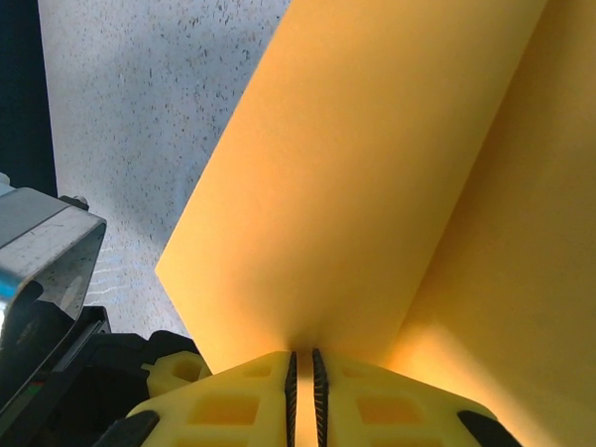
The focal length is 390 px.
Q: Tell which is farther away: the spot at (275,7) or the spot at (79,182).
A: spot at (79,182)
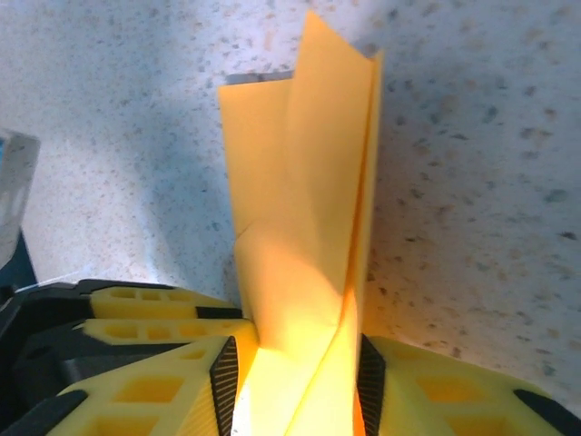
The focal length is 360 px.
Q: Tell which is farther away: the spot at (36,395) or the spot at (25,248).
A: spot at (25,248)
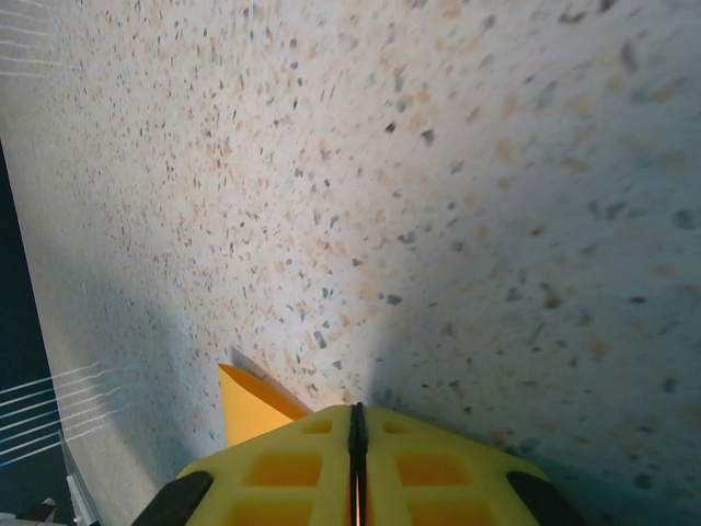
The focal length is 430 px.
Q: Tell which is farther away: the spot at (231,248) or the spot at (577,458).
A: spot at (231,248)
